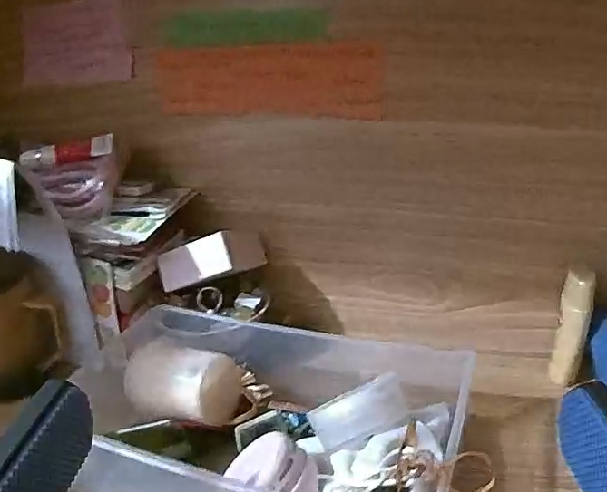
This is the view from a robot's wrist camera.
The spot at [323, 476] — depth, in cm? 31.1 cm.
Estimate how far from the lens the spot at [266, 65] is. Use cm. 46.1 cm.
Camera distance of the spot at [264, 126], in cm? 48.3 cm.
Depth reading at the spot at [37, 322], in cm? 44.3 cm.
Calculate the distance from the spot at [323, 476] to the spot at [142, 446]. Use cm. 11.8 cm.
